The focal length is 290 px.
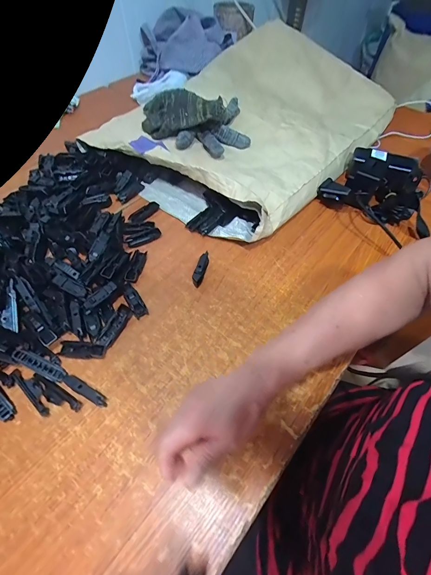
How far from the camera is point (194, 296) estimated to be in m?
0.472

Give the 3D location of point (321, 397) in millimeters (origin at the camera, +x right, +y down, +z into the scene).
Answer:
(142, 147, 384)

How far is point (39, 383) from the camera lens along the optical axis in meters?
0.385

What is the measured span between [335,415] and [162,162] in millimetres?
537

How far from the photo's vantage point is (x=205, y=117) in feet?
1.906

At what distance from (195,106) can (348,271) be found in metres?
0.442

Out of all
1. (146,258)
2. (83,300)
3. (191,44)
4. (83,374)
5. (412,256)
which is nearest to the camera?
(412,256)

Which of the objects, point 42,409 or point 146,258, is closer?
point 42,409

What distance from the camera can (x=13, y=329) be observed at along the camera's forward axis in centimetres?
41.0

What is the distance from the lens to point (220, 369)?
406 millimetres

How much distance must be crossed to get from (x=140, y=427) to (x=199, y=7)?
1.341 metres

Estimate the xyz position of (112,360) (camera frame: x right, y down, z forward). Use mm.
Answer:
(-149, 105, 412)

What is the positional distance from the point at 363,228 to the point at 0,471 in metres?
0.665

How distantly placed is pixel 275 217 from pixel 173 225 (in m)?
0.197

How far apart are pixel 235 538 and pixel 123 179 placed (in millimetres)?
621

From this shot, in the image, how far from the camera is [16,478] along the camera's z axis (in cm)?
33.4

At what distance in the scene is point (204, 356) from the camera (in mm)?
418

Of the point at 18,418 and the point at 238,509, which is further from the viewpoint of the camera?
the point at 18,418

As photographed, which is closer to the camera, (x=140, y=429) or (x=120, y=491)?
(x=120, y=491)

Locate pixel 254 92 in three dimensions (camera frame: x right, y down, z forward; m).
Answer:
(0.103, -0.515, 0.756)

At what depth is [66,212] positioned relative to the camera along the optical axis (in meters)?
0.542

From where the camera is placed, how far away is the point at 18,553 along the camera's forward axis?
298 mm

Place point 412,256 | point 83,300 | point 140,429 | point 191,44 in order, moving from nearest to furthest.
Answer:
point 412,256
point 140,429
point 83,300
point 191,44
